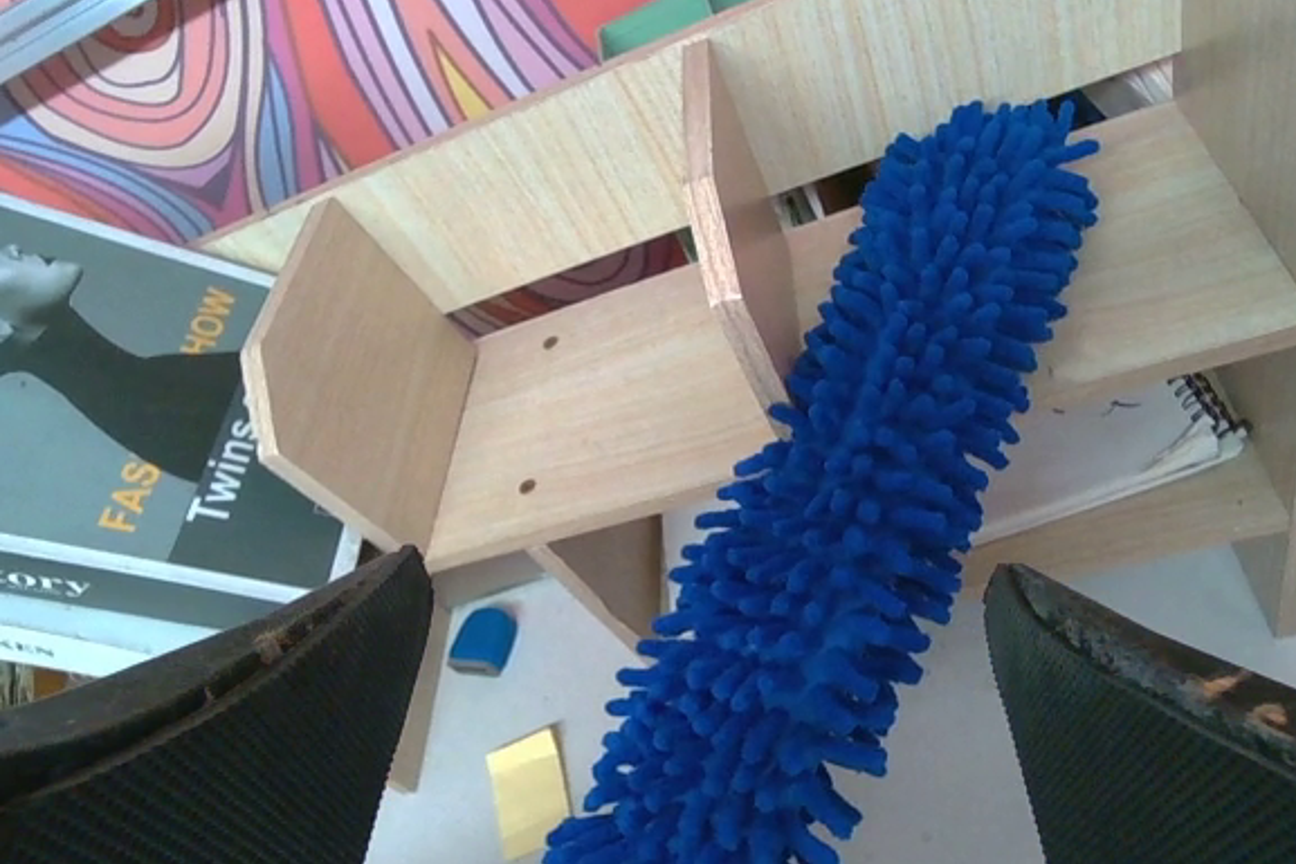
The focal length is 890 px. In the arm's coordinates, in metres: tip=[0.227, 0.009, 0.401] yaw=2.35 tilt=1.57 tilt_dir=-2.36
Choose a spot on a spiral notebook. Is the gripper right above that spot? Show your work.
Spiral notebook: at (1081, 458)
Going straight down, the gripper lands at: (913, 841)
Error right in the image ≈ 0.086 m
Error up in the image ≈ 0.198 m
Image right, in the arm's axes = (cos(yaw), sin(yaw)) = (cos(2.35), sin(2.35)) = (-0.703, 0.711)
Image up, in the arm's axes = (-sin(yaw), cos(yaw)) = (-0.711, -0.703)
Move = error right × image right + error up × image up = 0.086 × (-0.703, 0.711) + 0.198 × (-0.711, -0.703) = (-0.201, -0.078) m
Target = tip + move = (0.227, 0.009) + (-0.201, -0.078) = (0.026, -0.069) m
Length of the move = √((-0.201)² + (-0.078)²) = 0.216 m
Lined up (within 0.02 m)? 0.216 ≥ 0.02, so no
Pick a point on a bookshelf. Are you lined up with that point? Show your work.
Bookshelf: at (531, 447)
Going straight down, the gripper lands at: (913, 841)
Error right in the image ≈ -0.155 m
Error up in the image ≈ 0.197 m
Image right, in the arm's axes = (cos(yaw), sin(yaw)) = (cos(2.35), sin(2.35)) = (-0.703, 0.711)
Image up, in the arm's axes = (-sin(yaw), cos(yaw)) = (-0.711, -0.703)
Move = error right × image right + error up × image up = -0.155 × (-0.703, 0.711) + 0.197 × (-0.711, -0.703) = (-0.031, -0.249) m
Target = tip + move = (0.227, 0.009) + (-0.031, -0.249) = (0.196, -0.240) m
Length of the move = √((-0.031)² + (-0.249)²) = 0.251 m
Lined up (within 0.02 m)? 0.251 ≥ 0.02, so no
